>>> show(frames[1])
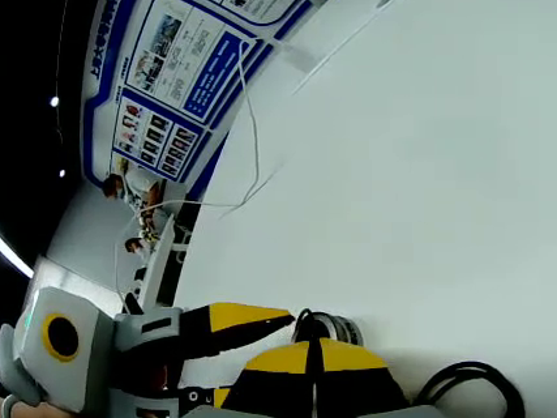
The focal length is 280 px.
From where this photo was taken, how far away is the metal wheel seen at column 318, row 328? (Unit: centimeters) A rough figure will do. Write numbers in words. fourteen centimetres
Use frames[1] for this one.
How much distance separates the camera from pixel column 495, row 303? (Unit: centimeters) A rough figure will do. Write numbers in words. eight centimetres
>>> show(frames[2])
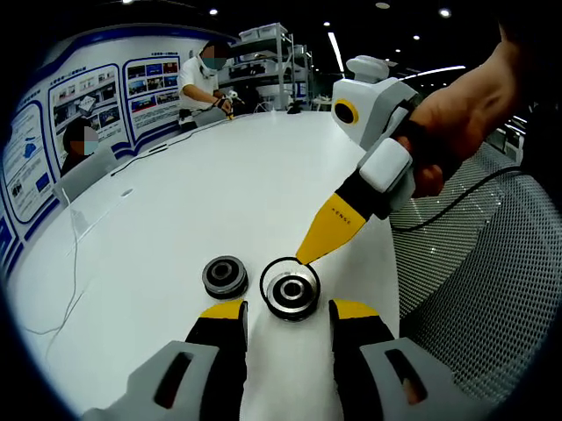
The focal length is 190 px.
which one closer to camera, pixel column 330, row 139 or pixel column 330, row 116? pixel column 330, row 139
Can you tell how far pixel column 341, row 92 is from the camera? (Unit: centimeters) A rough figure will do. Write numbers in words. fourteen centimetres
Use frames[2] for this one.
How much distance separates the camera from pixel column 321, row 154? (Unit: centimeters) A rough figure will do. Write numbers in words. forty-five centimetres
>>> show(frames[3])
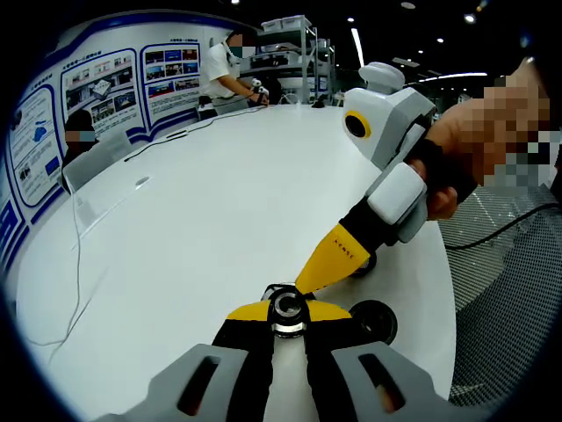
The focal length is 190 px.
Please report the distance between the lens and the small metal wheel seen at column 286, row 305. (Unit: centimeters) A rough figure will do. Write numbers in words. thirteen centimetres
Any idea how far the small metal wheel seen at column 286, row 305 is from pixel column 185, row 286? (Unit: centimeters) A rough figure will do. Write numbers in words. ten centimetres
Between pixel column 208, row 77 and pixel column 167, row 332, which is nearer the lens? pixel column 167, row 332
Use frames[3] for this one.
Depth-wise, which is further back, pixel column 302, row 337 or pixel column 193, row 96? pixel column 193, row 96
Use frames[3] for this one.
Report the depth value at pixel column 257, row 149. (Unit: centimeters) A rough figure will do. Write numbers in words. forty-four centimetres
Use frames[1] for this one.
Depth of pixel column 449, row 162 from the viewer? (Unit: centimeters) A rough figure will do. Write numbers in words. thirteen centimetres
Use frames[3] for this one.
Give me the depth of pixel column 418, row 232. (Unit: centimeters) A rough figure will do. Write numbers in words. twenty centimetres
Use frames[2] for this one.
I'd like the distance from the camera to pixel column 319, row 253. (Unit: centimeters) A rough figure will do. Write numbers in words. eleven centimetres
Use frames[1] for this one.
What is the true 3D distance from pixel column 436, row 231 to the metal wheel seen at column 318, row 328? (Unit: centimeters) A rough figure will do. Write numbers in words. eight centimetres
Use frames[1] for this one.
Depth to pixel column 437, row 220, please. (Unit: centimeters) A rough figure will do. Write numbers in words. twelve centimetres
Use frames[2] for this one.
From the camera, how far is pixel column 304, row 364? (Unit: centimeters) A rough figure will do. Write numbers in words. eleven centimetres
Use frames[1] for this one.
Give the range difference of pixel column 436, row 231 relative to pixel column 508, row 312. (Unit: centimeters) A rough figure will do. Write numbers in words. five centimetres
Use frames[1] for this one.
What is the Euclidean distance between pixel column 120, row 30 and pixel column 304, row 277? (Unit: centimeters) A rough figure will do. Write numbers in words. two hundred eighty-two centimetres
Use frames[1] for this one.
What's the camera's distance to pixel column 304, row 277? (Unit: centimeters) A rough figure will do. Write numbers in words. twenty centimetres
